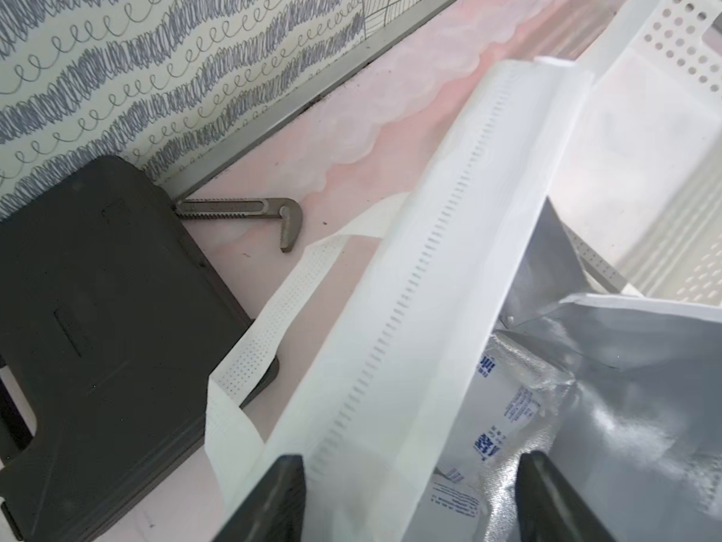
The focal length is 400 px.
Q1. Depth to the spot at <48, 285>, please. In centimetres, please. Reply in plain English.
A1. The z-distance from the camera to the spot at <48, 285> is 34.3 centimetres.

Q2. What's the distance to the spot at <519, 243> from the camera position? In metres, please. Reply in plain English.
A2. From the viewpoint of this photo, the spot at <519, 243> is 0.101 metres away.

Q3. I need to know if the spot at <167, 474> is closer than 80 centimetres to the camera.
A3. Yes.

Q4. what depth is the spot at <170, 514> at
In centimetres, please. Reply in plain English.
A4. Along the camera's viewing axis, the spot at <170, 514> is 35.8 centimetres out.

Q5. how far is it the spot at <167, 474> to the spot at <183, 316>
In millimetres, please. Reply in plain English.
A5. Between the spot at <167, 474> and the spot at <183, 316>, the distance is 119 millimetres.

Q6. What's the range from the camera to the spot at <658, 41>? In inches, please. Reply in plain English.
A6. The depth of the spot at <658, 41> is 15.6 inches.

